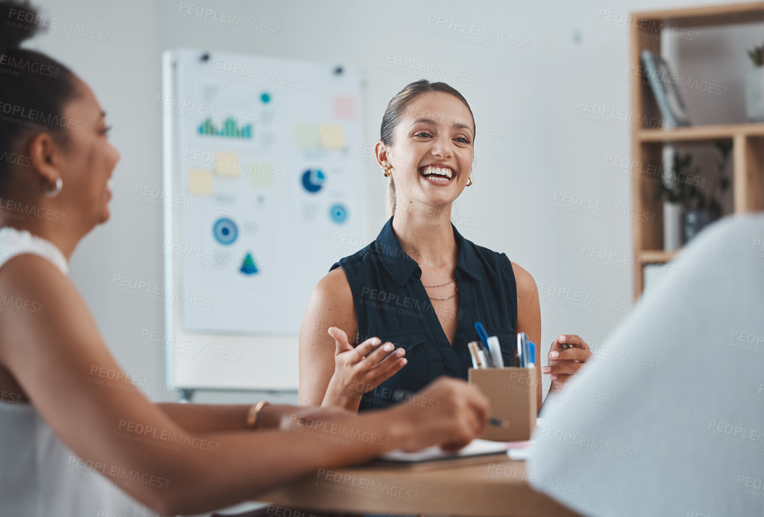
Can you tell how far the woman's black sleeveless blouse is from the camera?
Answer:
~2.02 m.
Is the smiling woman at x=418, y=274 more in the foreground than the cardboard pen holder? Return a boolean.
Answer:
False
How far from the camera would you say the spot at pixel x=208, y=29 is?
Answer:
~3.62 m.
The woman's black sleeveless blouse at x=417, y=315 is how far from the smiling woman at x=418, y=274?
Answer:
~0.10 m.
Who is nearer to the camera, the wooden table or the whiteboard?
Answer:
The wooden table.
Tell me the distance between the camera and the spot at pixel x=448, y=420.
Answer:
~1.28 m.
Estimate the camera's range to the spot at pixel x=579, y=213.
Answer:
~3.31 m.
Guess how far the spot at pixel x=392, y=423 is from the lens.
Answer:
~1.28 m.
